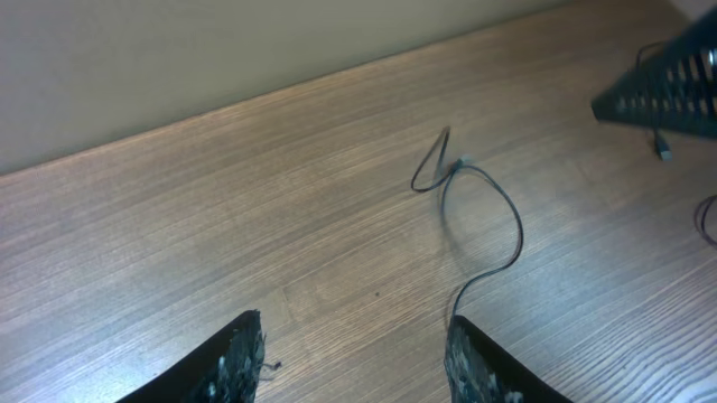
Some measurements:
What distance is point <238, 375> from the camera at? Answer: Roughly 7.8 cm.
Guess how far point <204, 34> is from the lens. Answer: Roughly 43.8 cm.
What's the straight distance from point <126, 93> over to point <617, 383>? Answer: Roughly 70.8 cm.
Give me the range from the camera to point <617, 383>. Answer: Roughly 43.6 cm.
